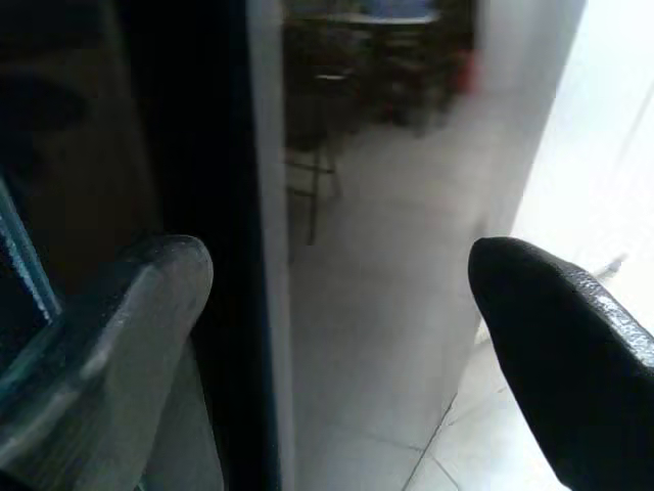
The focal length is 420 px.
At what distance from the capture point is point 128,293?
6.5 centimetres

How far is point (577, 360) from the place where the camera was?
65mm

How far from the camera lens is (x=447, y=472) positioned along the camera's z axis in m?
0.83

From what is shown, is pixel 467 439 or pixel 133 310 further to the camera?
pixel 467 439

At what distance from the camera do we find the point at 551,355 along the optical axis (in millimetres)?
71

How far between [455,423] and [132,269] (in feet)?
3.12

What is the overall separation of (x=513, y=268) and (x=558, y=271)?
0.034 ft

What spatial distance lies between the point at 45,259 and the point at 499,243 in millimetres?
108

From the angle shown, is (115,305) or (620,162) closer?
(115,305)

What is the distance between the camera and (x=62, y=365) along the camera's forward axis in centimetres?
5.3

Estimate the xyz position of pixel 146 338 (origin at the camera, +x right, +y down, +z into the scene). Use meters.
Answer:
(-0.031, 0.017, 0.071)

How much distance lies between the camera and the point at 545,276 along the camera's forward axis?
0.08 m

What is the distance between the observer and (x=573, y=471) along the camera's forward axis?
65mm

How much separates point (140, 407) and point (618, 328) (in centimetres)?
7.8

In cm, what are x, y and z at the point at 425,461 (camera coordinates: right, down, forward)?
(20.3, 45.7, 84.9)

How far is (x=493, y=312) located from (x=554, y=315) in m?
0.02

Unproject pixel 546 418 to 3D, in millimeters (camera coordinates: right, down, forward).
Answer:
(39, 32, 73)

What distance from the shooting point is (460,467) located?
83.4 cm

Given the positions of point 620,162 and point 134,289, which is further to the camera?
point 620,162

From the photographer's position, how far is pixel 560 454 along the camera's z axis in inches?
2.69
